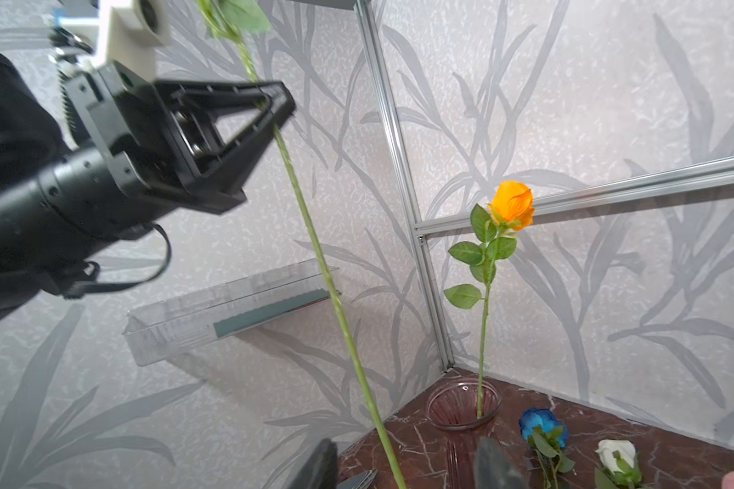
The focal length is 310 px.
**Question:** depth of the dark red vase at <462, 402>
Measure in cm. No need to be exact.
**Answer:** 42 cm or so.

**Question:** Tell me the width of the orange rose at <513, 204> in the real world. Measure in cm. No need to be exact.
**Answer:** That'd be about 6 cm.

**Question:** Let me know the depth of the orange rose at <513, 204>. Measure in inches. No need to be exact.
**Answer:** Depth: 17 in.

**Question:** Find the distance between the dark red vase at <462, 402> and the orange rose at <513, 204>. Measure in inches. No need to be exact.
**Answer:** Around 10 in.

